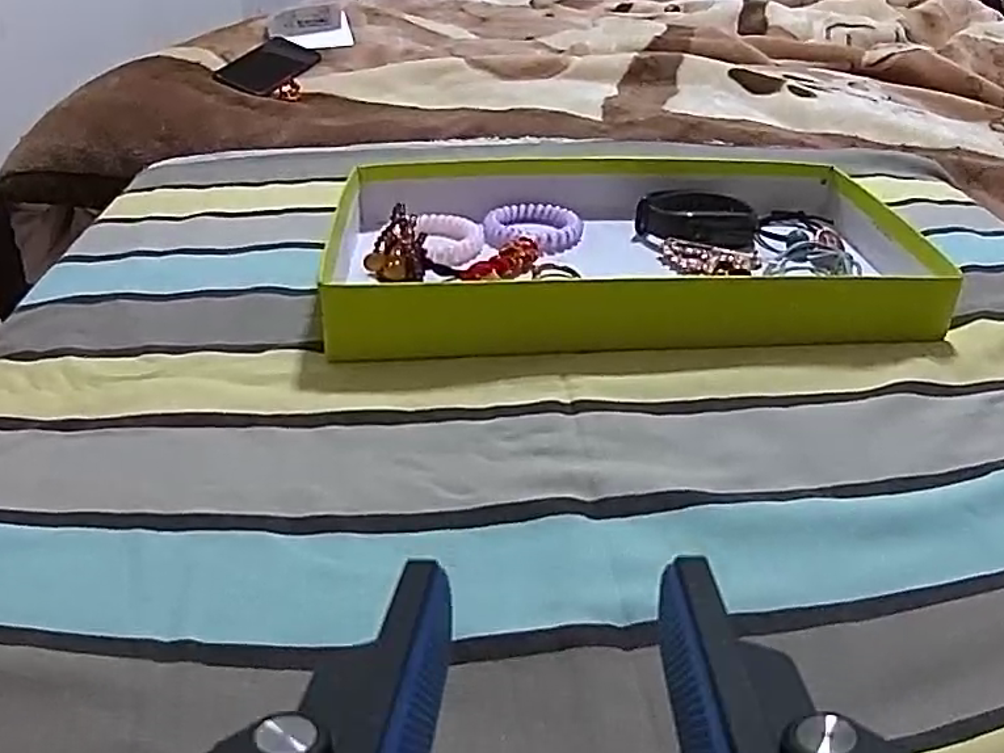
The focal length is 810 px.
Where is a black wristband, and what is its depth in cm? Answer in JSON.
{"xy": [689, 215], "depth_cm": 39.8}
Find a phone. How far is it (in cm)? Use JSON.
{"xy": [267, 67], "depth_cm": 92.8}
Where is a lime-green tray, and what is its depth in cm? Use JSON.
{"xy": [900, 305], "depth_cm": 32.8}
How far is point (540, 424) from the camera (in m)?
0.281
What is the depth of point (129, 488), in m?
0.241
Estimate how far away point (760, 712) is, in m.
0.082
